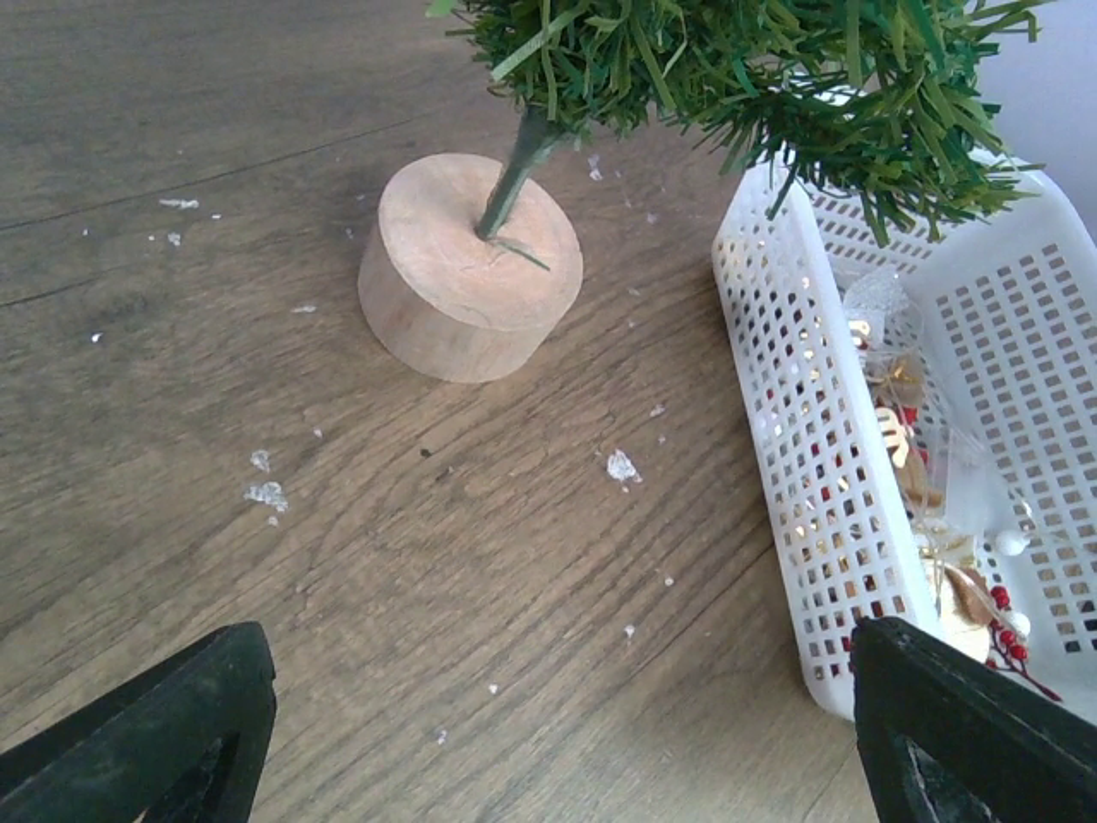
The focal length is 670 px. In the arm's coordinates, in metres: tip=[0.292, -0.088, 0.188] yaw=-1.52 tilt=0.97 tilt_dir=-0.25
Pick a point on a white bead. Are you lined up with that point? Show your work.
White bead: pixel (1012, 540)
Where the gripper would land if it went straight down: (363, 721)
Gap right in the picture ≈ 0.373 m
Gap up in the picture ≈ 0.105 m
Picture right, in the arm's axes = (cos(yaw), sin(yaw)) = (cos(-1.52), sin(-1.52)) = (0.051, -0.999)
Picture up, in the arm's axes = (-sin(yaw), cos(yaw)) = (0.999, 0.051)
Move = gap right × picture right + gap up × picture up = 0.373 × (0.051, -0.999) + 0.105 × (0.999, 0.051) = (0.124, -0.367) m
Target = tip + move = (0.292, -0.088) + (0.124, -0.367) = (0.416, -0.455) m
Distance to move = √(0.124² + (-0.367)²) = 0.387 m
Lined up (within 0.02 m)? 0.387 ≥ 0.02, so no
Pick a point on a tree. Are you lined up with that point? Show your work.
Tree: pixel (888, 60)
Where the gripper would land if it went straight down: (363, 721)
Gap right in the picture ≈ 0.055 m
Gap up in the picture ≈ 0.110 m
Picture right, in the arm's axes = (cos(yaw), sin(yaw)) = (cos(-1.52), sin(-1.52)) = (0.051, -0.999)
Picture up, in the arm's axes = (-sin(yaw), cos(yaw)) = (0.999, 0.051)
Move = gap right × picture right + gap up × picture up = 0.055 × (0.051, -0.999) + 0.110 × (0.999, 0.051) = (0.113, -0.049) m
Target = tip + move = (0.292, -0.088) + (0.113, -0.049) = (0.405, -0.137) m
Distance to move = √(0.113² + (-0.049)²) = 0.123 m
Lined up (within 0.02 m)? 0.123 ≥ 0.02, so no
